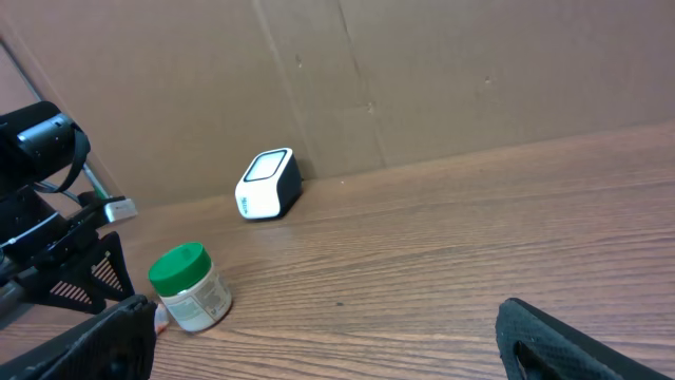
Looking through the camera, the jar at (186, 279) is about 36.7 centimetres away.
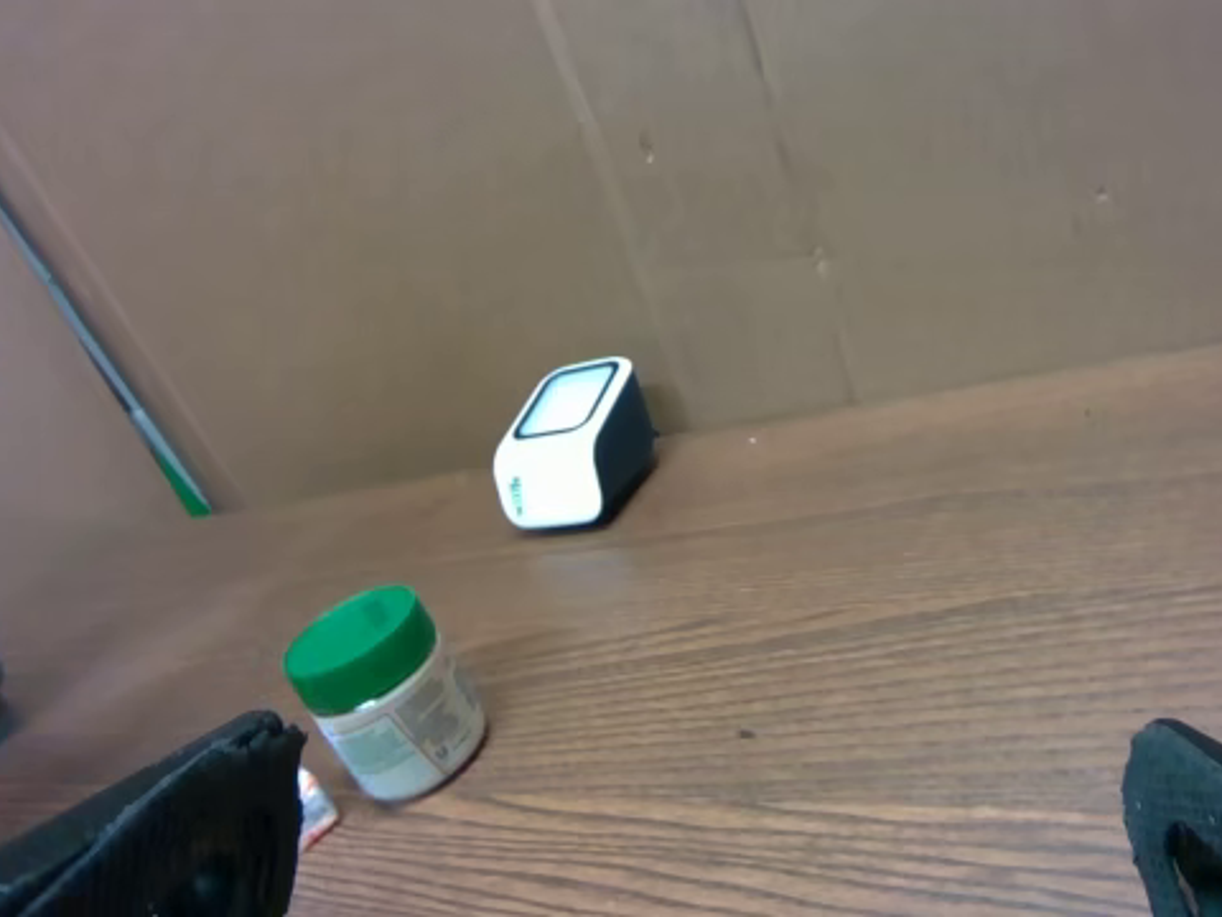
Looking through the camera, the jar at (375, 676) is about 36.7 centimetres away.
